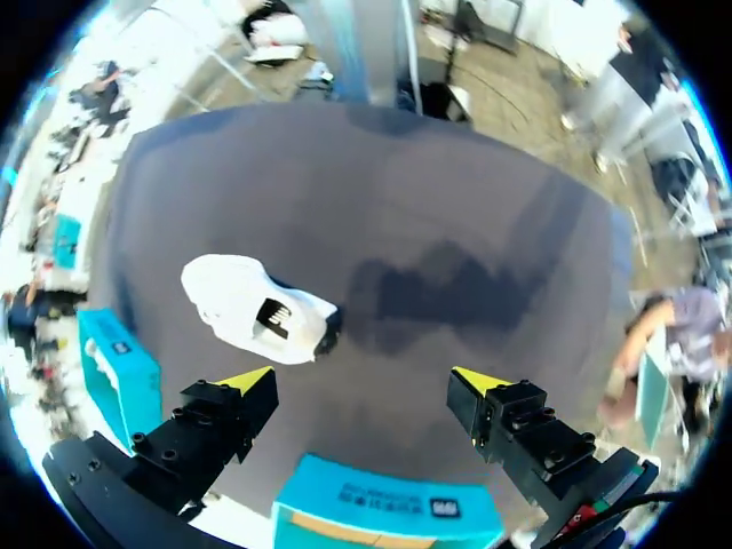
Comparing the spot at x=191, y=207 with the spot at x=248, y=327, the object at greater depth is the spot at x=191, y=207.
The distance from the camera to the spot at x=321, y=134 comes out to 37.7 centimeters.
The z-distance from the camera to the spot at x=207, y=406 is 6.3 centimeters.
